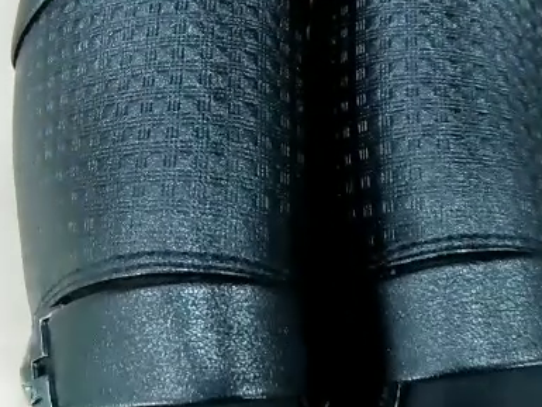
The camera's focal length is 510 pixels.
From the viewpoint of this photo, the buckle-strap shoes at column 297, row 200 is 10.6 cm away.
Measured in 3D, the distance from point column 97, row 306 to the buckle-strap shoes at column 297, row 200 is 4.5 cm.
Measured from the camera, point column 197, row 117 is 10.0 cm away.
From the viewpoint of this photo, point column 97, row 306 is 9.4 cm away.
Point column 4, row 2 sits 14.9 cm from the camera.
